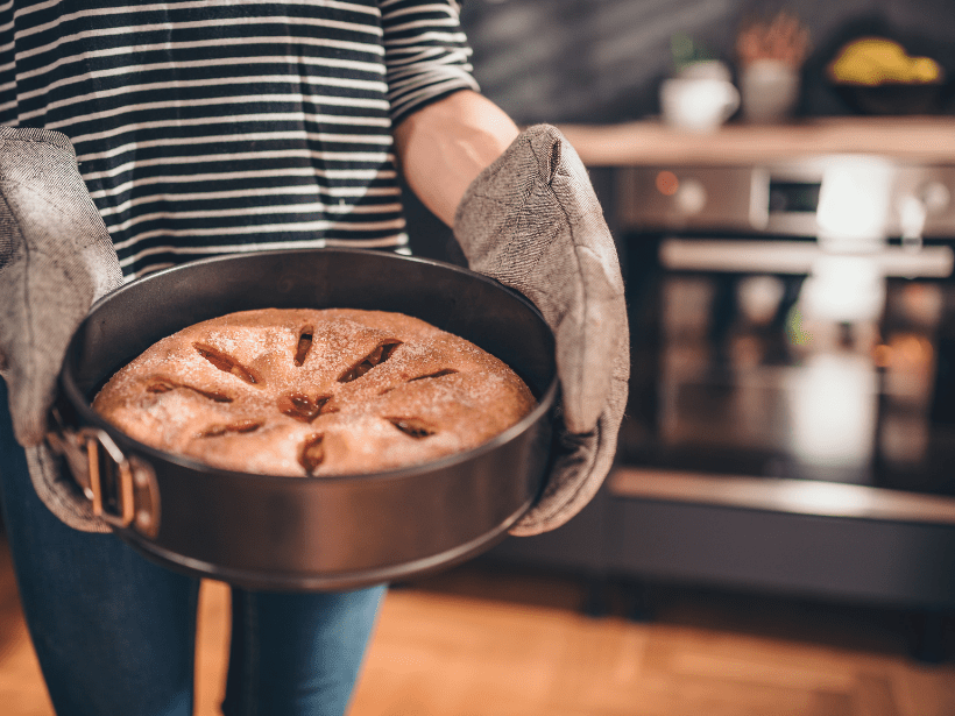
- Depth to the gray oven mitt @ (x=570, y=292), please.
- 55.1 centimetres
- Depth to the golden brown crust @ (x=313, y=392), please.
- 59.1 centimetres
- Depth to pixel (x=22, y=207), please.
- 54.6 centimetres
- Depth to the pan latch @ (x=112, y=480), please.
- 48.7 centimetres
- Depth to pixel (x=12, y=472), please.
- 67.0 centimetres
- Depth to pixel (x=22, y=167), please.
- 55.9 centimetres
